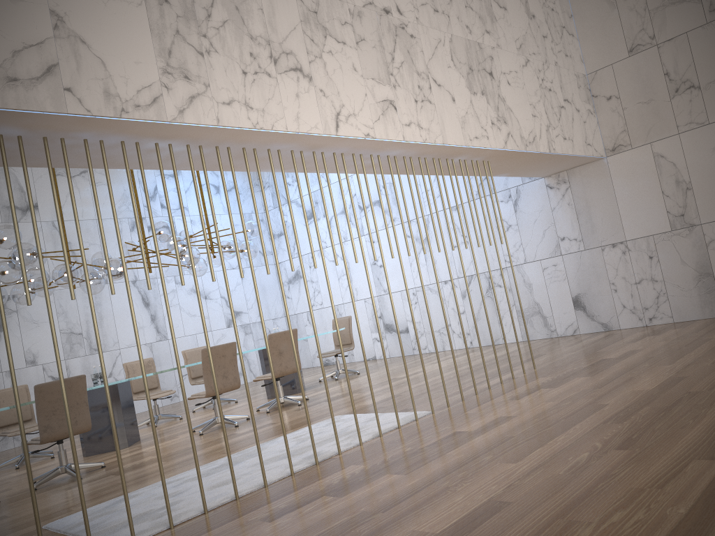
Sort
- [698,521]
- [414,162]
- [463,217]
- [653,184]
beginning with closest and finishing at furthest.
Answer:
[698,521] < [414,162] < [653,184] < [463,217]

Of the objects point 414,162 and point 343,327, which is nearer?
point 414,162

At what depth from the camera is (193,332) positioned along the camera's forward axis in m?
12.7

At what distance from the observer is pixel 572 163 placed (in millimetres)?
8929

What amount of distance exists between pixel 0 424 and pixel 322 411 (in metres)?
4.35

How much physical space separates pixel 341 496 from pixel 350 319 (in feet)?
23.1

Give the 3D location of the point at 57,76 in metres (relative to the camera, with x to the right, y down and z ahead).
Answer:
(-1.71, -1.09, 3.53)

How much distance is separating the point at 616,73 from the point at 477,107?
10.9 feet

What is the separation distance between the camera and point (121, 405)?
7584 millimetres

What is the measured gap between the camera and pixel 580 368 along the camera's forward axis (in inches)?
253

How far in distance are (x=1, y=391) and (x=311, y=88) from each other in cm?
626

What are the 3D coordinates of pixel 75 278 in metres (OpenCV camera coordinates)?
(-3.27, 0.13, 7.19)

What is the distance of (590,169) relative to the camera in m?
9.17

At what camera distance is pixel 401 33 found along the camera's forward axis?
236 inches

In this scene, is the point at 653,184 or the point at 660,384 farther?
the point at 653,184

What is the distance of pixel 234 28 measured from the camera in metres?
4.52

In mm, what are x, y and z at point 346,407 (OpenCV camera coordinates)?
(-124, 1601, 7118)

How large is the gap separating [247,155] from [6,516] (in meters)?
3.55

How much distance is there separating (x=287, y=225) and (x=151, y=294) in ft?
11.2

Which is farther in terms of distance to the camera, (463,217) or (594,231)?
(463,217)

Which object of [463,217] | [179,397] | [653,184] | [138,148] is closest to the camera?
[138,148]

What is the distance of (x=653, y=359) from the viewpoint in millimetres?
6086

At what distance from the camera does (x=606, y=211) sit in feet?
29.7
